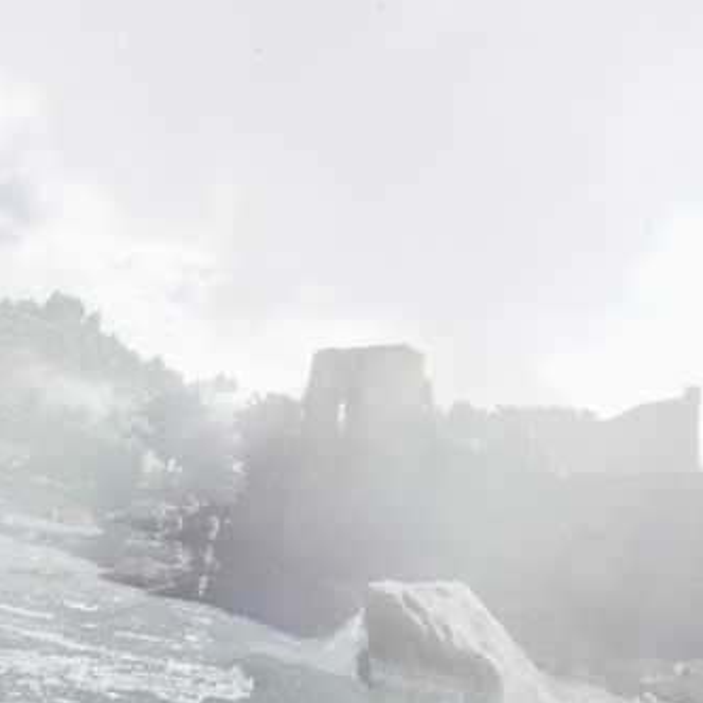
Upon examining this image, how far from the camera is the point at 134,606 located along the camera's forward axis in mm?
24742

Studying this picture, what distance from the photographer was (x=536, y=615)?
74.2ft

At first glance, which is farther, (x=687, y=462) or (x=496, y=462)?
(x=687, y=462)

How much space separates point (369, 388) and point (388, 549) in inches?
312

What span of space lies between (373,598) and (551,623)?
35.8ft

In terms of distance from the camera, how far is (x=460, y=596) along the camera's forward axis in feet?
57.9

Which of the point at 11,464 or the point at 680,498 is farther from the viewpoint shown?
the point at 11,464

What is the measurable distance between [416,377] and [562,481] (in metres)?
11.2

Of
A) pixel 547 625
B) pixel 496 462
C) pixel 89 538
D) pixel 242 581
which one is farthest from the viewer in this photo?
pixel 496 462

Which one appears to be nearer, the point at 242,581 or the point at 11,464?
the point at 242,581

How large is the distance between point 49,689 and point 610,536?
28980 millimetres

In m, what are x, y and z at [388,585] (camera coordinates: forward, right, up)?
(15.75, 0.87, -5.64)

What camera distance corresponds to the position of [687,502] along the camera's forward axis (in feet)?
104

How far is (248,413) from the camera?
218 ft

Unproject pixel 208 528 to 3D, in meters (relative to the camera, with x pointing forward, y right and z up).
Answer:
(38.64, -8.33, -10.53)

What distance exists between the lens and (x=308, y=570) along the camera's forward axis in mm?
31993

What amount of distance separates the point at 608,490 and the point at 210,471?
147 feet

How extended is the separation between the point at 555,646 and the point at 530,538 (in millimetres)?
6436

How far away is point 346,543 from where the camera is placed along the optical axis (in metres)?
31.7

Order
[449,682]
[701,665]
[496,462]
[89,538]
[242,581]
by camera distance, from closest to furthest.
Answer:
[449,682] → [701,665] → [242,581] → [89,538] → [496,462]

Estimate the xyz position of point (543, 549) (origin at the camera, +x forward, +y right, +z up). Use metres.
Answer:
(25.93, 7.38, -7.82)

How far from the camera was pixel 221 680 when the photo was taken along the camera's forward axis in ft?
44.3

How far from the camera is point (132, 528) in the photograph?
4061cm
